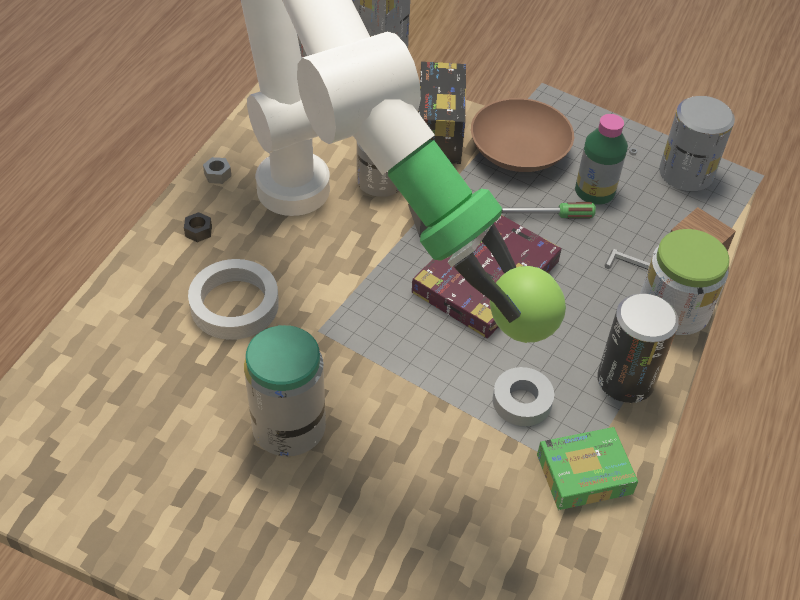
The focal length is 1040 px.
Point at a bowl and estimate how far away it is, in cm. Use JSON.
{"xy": [522, 134], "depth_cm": 146.3}
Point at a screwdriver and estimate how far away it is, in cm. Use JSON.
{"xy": [561, 210], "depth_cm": 135.3}
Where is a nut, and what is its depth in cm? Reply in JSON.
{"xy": [214, 166], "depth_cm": 139.7}
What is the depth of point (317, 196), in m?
1.341
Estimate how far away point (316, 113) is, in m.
0.871
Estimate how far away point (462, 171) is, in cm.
141.7
